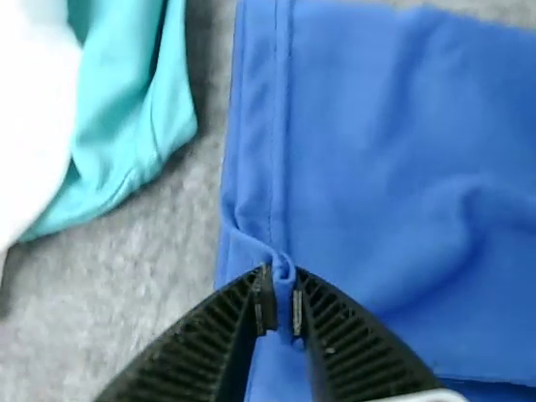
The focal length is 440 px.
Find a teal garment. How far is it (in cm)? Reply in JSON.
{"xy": [136, 114], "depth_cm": 17.0}
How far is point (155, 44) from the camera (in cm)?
16.8
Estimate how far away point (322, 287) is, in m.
0.12
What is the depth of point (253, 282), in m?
0.12
